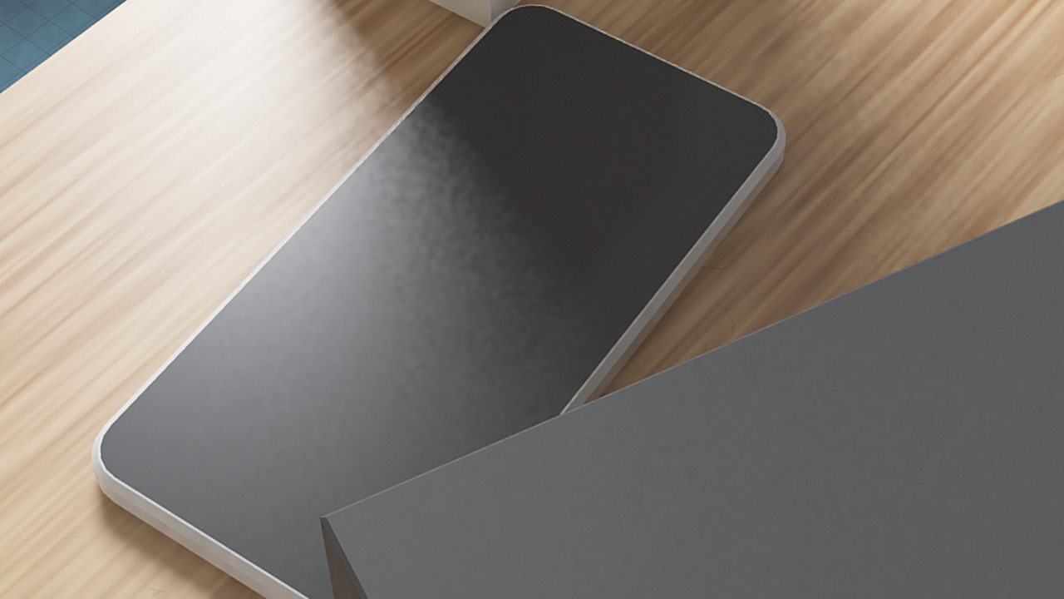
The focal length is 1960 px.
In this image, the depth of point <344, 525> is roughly 30.0 centimetres.
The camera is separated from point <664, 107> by 44.0 centimetres.
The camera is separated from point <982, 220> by 43.1 centimetres.
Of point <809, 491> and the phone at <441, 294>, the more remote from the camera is the phone at <441, 294>.
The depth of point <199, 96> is 45.4 centimetres.
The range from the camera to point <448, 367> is 39.7 centimetres.
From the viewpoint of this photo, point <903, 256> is 42.4 centimetres away.
